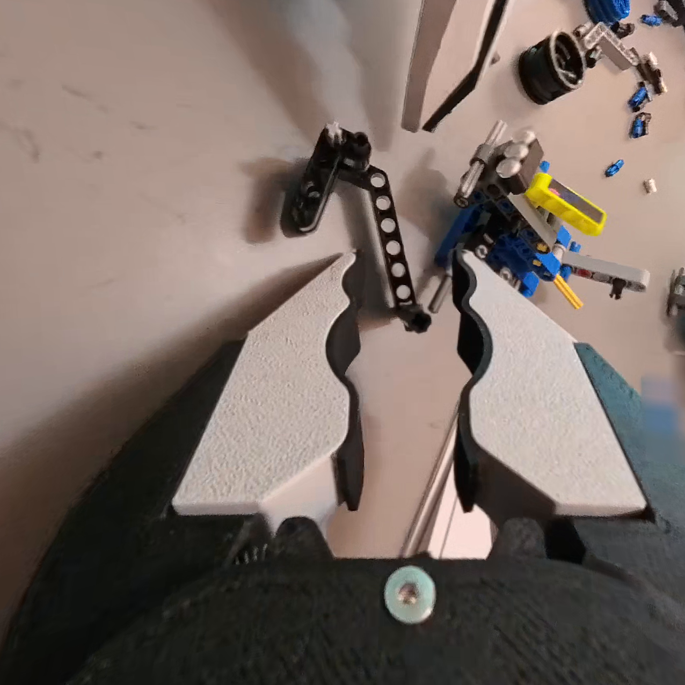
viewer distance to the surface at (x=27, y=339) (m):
0.118
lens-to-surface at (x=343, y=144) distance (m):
0.131
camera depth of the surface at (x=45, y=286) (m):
0.119
